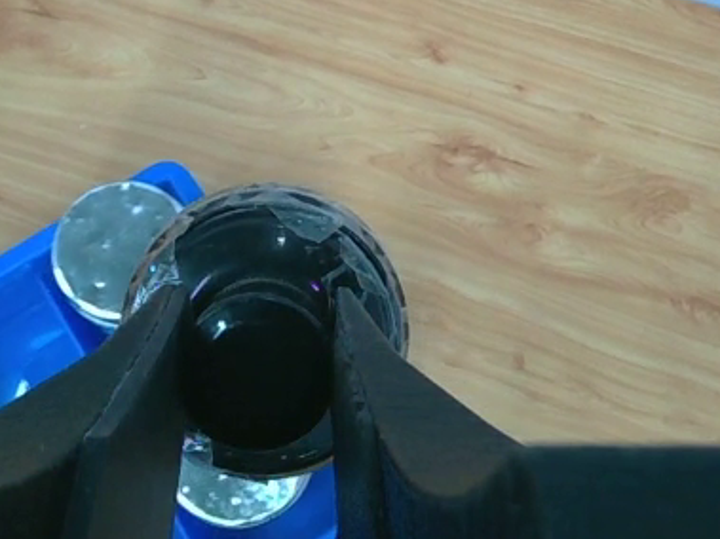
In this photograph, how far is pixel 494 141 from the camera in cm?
50.4

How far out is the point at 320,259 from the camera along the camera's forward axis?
5.82 inches

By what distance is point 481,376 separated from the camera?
477 millimetres

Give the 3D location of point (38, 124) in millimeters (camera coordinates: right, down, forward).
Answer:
(-197, -89, 481)

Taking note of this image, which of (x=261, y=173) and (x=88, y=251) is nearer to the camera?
(x=88, y=251)

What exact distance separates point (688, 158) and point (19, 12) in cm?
42.9

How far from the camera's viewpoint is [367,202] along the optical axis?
0.490 meters

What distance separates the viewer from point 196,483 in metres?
0.325

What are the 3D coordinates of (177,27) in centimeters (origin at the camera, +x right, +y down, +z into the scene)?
(-11.6, -15.4, 50.1)

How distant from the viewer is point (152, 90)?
49.2 centimetres

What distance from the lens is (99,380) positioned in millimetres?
96

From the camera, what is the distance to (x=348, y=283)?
0.150 meters

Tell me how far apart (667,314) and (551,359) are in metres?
0.075

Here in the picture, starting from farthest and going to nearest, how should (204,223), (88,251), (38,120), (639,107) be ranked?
(639,107), (38,120), (88,251), (204,223)

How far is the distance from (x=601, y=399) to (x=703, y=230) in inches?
4.78

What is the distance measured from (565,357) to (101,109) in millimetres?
312

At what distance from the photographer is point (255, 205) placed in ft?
0.508

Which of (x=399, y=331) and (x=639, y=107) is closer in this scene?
(x=399, y=331)

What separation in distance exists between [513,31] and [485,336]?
7.72 inches

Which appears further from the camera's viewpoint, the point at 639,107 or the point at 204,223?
the point at 639,107

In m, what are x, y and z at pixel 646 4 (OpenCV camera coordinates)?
(0.185, -0.172, 0.531)

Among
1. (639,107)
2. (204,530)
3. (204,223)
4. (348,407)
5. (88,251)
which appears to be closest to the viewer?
(348,407)

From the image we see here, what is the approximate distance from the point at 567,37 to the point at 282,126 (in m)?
0.192
